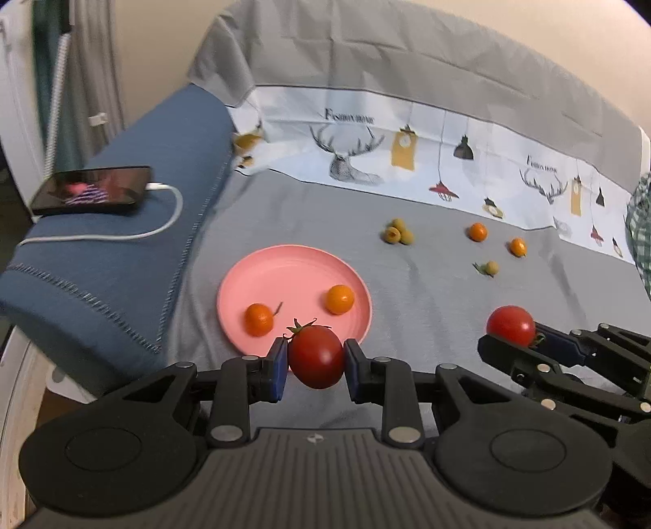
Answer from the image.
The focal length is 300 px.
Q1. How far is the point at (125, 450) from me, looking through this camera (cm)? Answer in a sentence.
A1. The range from the camera to the point at (125, 450) is 4.7 cm.

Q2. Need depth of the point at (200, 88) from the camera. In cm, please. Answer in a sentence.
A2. The distance from the camera to the point at (200, 88) comes out to 56.8 cm.

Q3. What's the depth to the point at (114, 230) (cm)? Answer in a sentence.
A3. The depth of the point at (114, 230) is 25.9 cm.

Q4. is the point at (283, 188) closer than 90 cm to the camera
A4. yes

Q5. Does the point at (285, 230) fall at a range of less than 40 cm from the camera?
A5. no

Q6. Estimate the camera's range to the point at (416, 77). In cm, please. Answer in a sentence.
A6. The point at (416, 77) is at a depth of 59.6 cm.

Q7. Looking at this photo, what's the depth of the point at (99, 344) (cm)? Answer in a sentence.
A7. The image puts the point at (99, 344) at a depth of 20.6 cm.

